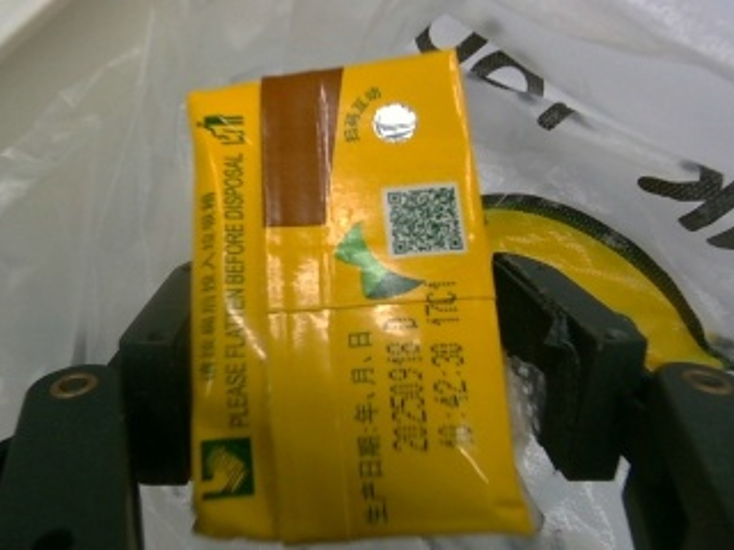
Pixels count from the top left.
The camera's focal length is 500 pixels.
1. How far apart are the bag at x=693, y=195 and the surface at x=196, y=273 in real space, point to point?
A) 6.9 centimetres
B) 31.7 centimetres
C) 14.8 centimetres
C) 14.8 centimetres
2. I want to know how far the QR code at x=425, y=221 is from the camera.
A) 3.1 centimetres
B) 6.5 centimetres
B) 6.5 centimetres
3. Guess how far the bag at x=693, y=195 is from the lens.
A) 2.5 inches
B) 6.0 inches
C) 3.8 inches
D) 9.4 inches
B) 6.0 inches
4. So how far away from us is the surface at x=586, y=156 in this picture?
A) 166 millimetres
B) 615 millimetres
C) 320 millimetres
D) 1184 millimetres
A) 166 millimetres
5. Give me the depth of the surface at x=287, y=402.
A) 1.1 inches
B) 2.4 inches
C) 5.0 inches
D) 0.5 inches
B) 2.4 inches
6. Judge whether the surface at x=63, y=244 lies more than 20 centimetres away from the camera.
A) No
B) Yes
A) No
